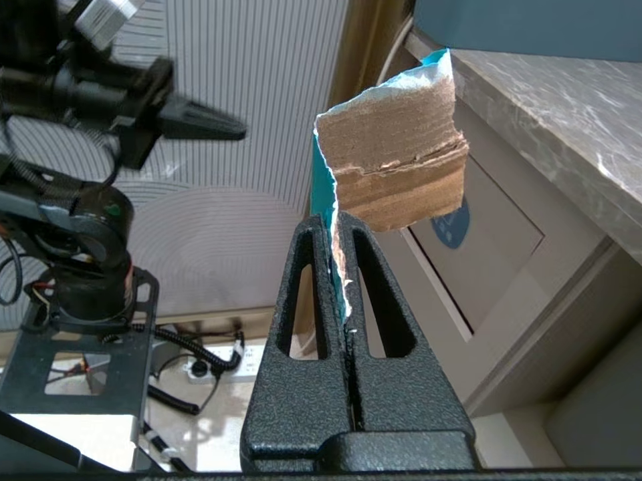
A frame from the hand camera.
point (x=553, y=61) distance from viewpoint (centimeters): 61
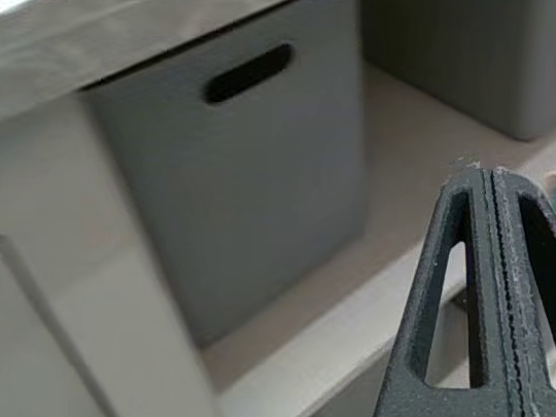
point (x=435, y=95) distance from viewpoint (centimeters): 89
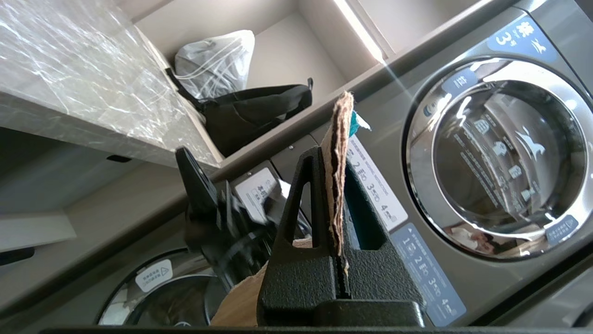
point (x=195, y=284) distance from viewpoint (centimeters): 80
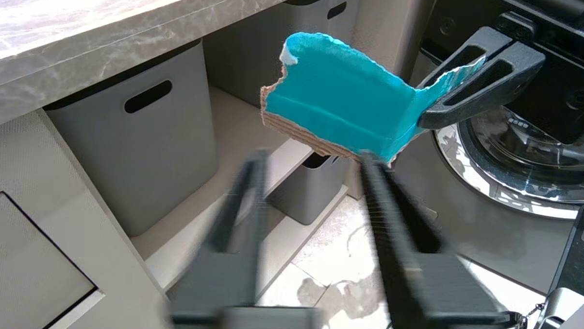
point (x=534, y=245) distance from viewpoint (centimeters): 90
